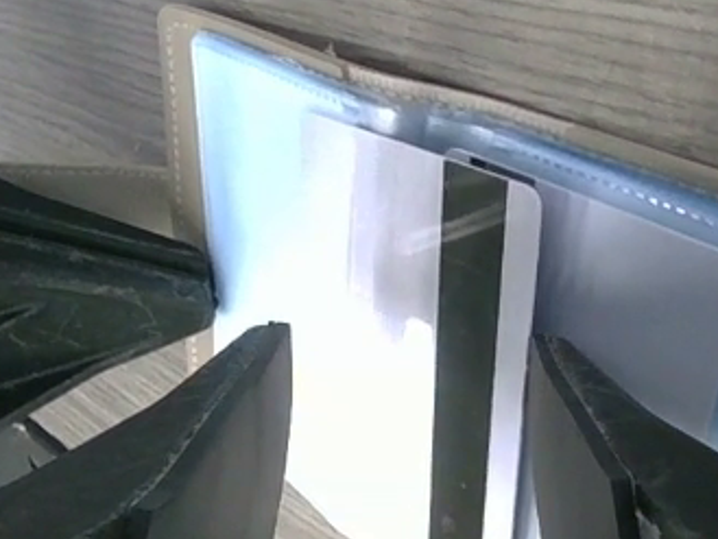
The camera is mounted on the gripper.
**Please tell me the depth of the credit card @ column 363, row 265 as seen from the camera. Use centimetres.**
17.4 cm

**Of the spot at column 328, row 177 and the spot at column 160, row 160, which lies nearer to the camera?**
the spot at column 328, row 177

**Along the viewing direction, how far away is the spot at column 415, row 498? Use centimetres.**
18.2 cm

